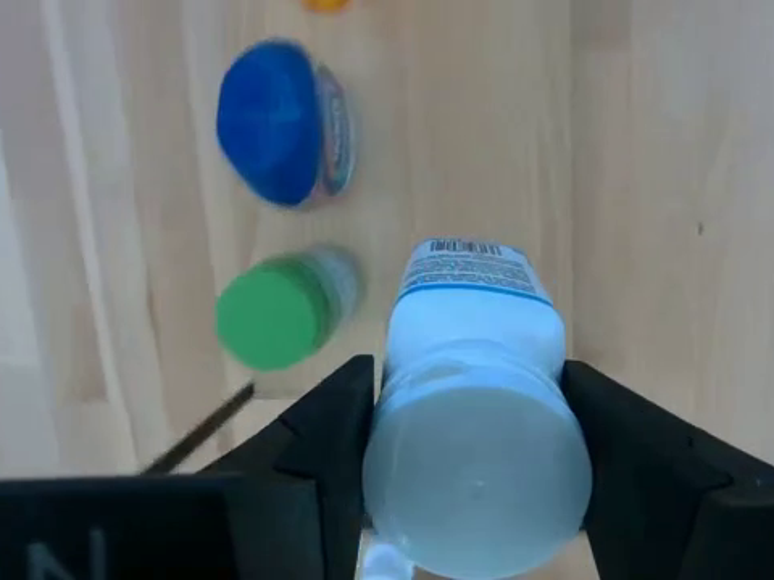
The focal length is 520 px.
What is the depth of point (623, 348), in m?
0.353
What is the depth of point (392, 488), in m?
0.087
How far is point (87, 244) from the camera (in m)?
0.367
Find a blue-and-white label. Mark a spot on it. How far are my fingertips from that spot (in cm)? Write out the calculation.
Where the fingertips would meet: at (476, 386), depth ≈ 11.0 cm
Blue-and-white label: at (473, 274), depth ≈ 11.4 cm
Forward = object depth − fingertip depth = 11.4 − 11.0 = 0.4 cm
Right of the fingertips ≈ 0.0 cm
Down from the fingertips ≈ -2.3 cm
Distance = √(forward² + right² + down²) = √(0.4² + 0.0² + (-2.3)²) = 2.3 cm
